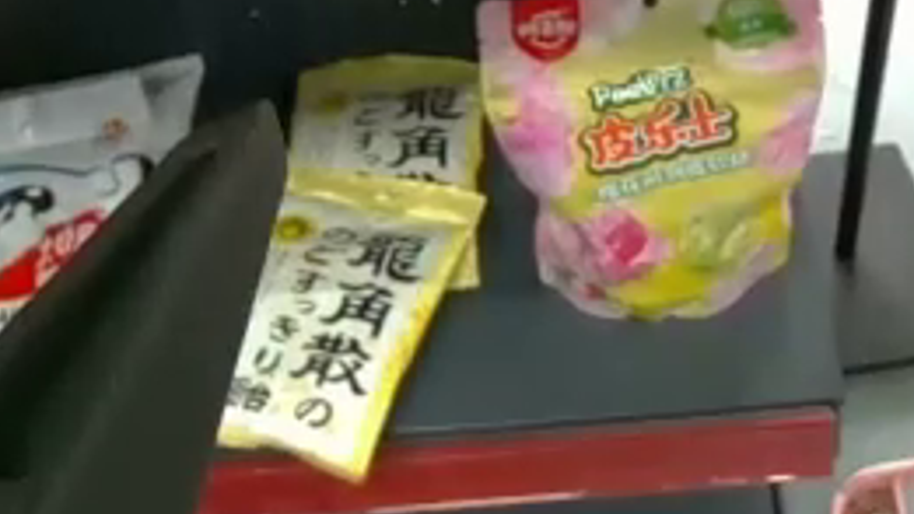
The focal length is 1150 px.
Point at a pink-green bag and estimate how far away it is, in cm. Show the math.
Position in the image: (653, 152)
Edge pixels: (509, 164), (809, 138)
Span in pixels = √((809 - 509)² + (164 - 138)²) = 301 px
Physical span ≈ 15.8 cm
Distance from the camera = focal length · physical span / span in pixels = 1150 · 15.8 / 301 = 60.4 cm
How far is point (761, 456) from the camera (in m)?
0.647
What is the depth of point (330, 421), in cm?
60.0
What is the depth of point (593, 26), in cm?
56.7
